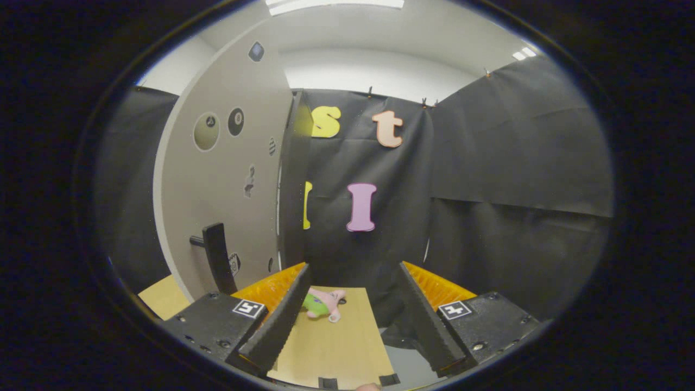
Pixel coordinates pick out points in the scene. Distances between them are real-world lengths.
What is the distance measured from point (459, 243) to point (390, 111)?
0.965m

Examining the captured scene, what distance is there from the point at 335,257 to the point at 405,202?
0.561 meters

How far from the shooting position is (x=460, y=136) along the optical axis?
2.426 ft

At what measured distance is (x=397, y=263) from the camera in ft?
3.387

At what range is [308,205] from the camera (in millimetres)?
974

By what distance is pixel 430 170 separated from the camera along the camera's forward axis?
1.002 metres

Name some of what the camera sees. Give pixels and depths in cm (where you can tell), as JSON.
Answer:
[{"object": "pink-green shoe", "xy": [324, 303], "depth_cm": 63.1}, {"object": "cabinet door", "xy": [228, 179]}, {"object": "bench", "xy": [331, 347]}]

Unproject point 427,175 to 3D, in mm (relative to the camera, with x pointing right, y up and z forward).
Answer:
(458, 188, 1004)

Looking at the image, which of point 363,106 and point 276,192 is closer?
point 276,192

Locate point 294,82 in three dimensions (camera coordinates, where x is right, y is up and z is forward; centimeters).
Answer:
(-41.8, 100.2, 95.5)

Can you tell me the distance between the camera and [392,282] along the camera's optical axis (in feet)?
3.417

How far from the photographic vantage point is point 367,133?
97.2cm

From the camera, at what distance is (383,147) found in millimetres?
991

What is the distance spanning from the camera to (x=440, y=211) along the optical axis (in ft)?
3.047

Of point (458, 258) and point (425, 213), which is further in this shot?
point (425, 213)

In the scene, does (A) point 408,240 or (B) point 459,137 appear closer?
(B) point 459,137

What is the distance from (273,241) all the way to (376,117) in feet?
3.180

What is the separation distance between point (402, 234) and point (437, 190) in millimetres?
368
